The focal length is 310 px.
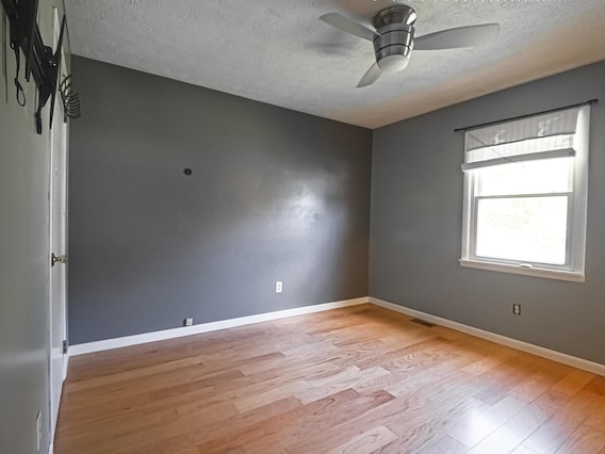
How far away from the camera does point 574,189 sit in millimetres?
2572

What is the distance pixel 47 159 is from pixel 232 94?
7.06 ft

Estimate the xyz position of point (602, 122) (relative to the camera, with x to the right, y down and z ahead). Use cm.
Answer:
(234, -82, 244)

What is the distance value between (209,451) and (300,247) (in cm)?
242

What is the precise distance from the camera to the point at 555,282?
8.75ft

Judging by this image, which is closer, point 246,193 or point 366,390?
point 366,390

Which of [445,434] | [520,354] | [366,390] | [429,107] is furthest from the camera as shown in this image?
[429,107]

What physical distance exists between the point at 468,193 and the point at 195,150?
282 centimetres

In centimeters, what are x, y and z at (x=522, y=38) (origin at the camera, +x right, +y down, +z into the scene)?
(152, -130, 216)

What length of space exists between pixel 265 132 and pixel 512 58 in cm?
230

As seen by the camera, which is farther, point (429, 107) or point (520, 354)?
point (429, 107)

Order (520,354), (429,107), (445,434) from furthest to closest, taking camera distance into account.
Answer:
(429,107)
(520,354)
(445,434)

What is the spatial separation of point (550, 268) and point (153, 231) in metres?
3.53

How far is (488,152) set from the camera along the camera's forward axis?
3.08m

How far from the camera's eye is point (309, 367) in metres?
2.45

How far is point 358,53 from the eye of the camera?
2392mm

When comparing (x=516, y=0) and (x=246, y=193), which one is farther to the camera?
(x=246, y=193)

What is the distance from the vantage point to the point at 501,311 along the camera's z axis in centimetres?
301

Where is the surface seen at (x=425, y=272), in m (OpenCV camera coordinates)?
(1.45, 0.54, 3.67)

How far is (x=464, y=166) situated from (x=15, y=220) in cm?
350

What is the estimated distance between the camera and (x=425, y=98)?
3255mm

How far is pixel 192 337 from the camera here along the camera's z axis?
2955mm

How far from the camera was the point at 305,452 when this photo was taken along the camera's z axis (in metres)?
1.56
